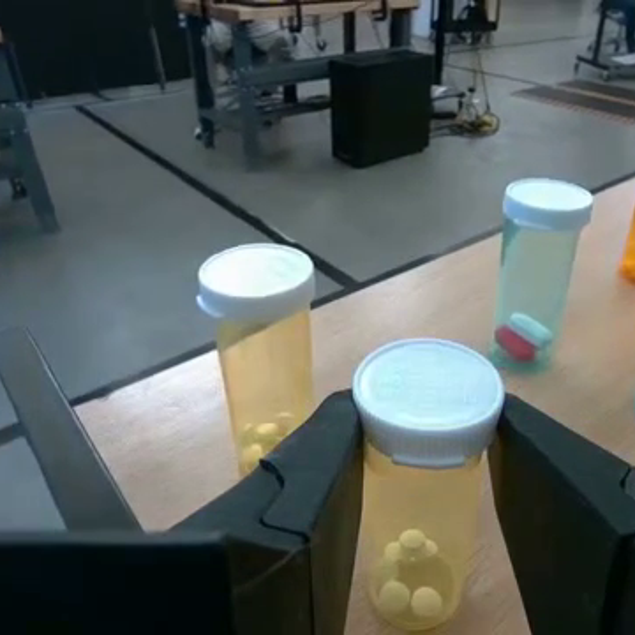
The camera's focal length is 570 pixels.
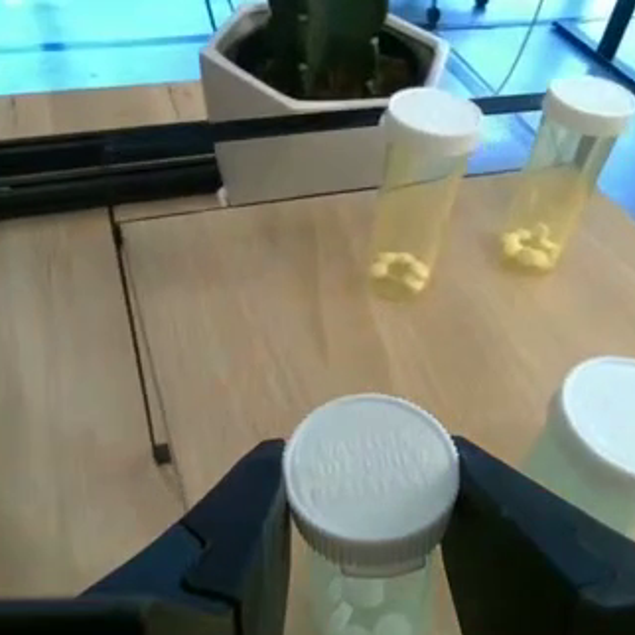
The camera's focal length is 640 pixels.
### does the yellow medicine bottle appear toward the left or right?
right

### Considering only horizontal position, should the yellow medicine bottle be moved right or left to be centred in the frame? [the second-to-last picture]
left

